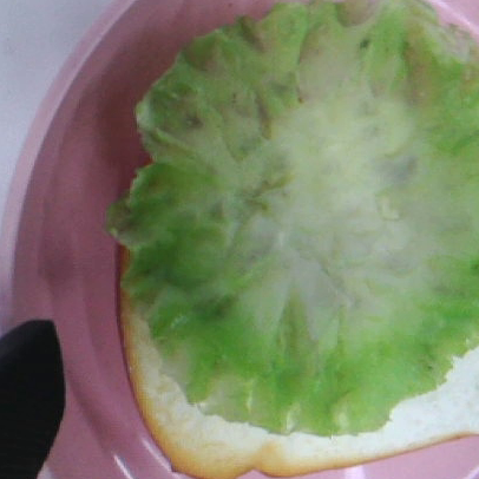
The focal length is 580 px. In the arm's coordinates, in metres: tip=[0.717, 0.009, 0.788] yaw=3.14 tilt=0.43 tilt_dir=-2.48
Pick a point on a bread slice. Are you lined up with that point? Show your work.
Bread slice: pixel (211, 448)
Going straight down, the gripper lands at: (238, 319)
Error right in the picture ≈ -0.006 m
Error up in the picture ≈ -0.034 m
Picture right, in the arm's axes = (cos(yaw), sin(yaw)) = (cos(3.14), sin(3.14)) = (-1.000, 0.002)
Picture up, in the arm's axes = (-sin(yaw), cos(yaw)) = (-0.002, -1.000)
Move = error right × picture right + error up × picture up = -0.006 × (-1.000, 0.002) + (-0.034) × (-0.002, -1.000) = (0.006, 0.034) m
New position = tip + move = (0.717, 0.009) + (0.006, 0.034) = (0.723, 0.043) m
Distance to move = √(0.006² + 0.034²) = 0.035 m
Lined up (within 0.02 m)? 0.035 ≥ 0.02, so no
